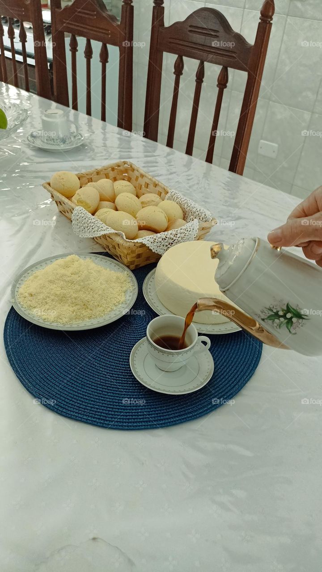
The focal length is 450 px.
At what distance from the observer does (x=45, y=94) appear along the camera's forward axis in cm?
174

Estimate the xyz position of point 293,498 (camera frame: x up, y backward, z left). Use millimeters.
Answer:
(-246, -517, -153)

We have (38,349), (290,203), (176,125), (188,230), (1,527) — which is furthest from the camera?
(176,125)

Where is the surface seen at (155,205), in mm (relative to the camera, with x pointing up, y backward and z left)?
(172, -950, 11)

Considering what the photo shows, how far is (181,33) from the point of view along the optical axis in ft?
4.58

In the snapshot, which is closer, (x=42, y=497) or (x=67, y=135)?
(x=42, y=497)

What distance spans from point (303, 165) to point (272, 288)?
1.81 meters

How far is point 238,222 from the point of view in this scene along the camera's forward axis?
1028mm

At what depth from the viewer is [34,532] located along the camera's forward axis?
18.4 inches

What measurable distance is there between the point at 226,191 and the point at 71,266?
0.56 metres

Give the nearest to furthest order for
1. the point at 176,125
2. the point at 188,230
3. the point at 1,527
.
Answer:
the point at 1,527
the point at 188,230
the point at 176,125

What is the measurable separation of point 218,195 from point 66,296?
22.5 inches

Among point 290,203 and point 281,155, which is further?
point 281,155

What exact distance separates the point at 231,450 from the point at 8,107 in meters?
1.23

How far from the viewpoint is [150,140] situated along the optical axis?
4.78 feet

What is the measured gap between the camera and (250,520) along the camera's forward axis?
19.3 inches

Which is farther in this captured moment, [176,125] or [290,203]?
[176,125]

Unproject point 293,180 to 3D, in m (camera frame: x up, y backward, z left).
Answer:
(0.52, -2.21, -0.66)

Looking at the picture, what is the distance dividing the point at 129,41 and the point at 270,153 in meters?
0.98

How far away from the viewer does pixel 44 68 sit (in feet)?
5.54

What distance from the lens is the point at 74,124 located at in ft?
4.63

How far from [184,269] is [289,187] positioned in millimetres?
1682

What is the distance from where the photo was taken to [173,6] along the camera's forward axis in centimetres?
237
